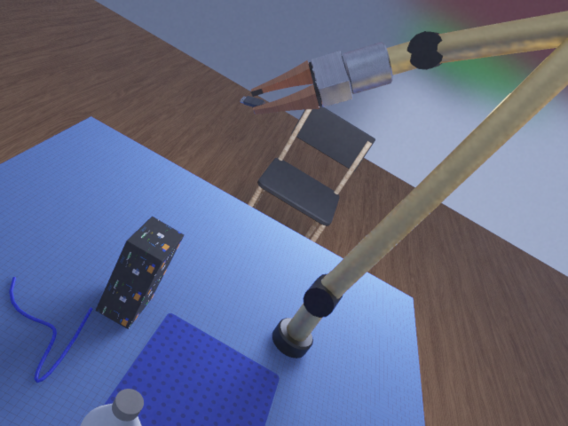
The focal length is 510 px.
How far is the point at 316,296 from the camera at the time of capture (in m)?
0.933

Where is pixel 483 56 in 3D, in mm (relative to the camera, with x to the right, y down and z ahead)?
(311, -245, 792)

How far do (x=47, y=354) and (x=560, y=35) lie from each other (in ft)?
2.821

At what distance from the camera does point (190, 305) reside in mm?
978

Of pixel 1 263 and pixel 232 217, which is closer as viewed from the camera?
pixel 1 263

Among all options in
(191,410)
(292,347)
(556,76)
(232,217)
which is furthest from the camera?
(232,217)

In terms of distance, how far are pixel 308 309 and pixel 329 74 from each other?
425 mm

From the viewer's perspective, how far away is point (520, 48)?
74.3 centimetres

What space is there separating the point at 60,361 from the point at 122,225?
36.8 cm

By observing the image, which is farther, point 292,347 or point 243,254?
point 243,254

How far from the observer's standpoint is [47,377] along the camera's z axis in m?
0.725

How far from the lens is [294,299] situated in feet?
3.790

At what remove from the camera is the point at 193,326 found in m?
0.938

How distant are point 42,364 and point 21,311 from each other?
100 millimetres

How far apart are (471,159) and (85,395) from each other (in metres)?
0.667

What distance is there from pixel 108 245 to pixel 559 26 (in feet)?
2.779

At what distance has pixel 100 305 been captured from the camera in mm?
850

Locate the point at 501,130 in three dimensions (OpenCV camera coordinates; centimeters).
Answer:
(31.7, -12.1, 73.7)

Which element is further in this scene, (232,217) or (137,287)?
(232,217)

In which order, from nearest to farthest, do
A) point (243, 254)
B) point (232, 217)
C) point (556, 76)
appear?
point (556, 76) → point (243, 254) → point (232, 217)

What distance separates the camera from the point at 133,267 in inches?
31.57

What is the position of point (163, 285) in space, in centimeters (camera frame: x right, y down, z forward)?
(-23.4, 14.1, 98.6)

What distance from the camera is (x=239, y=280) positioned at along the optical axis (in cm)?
111.1
